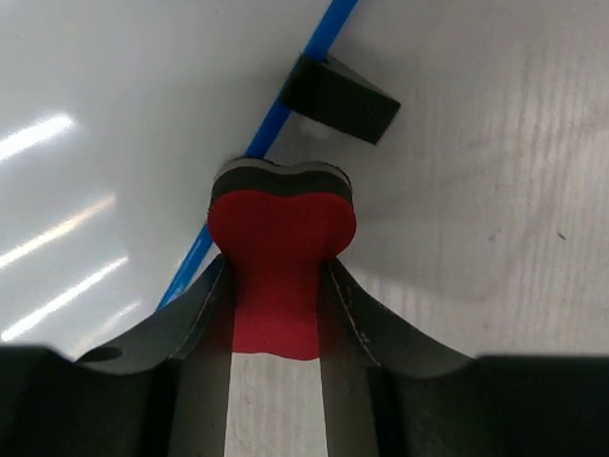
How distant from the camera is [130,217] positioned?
0.463 feet

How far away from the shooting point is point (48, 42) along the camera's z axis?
4.22 inches

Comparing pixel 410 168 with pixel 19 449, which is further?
pixel 410 168

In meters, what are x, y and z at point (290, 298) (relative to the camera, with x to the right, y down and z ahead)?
(-0.005, 0.022, 0.149)

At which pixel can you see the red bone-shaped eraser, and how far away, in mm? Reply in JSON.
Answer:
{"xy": [281, 242], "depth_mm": 134}

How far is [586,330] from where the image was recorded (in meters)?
0.156

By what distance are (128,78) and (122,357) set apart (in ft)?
0.250

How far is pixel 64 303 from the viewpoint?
0.155 meters

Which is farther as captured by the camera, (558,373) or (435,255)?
(435,255)

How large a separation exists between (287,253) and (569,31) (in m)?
0.101

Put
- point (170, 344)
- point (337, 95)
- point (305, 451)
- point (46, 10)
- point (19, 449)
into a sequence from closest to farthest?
point (19, 449)
point (170, 344)
point (46, 10)
point (337, 95)
point (305, 451)

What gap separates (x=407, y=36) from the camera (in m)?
0.135

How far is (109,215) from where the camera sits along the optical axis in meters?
0.138

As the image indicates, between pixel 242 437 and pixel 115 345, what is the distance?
0.504 feet

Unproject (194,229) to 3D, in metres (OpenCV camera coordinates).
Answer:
(-0.036, 0.000, 0.151)

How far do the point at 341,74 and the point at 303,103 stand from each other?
0.51 inches

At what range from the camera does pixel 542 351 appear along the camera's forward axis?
0.162m

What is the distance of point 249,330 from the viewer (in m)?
0.156
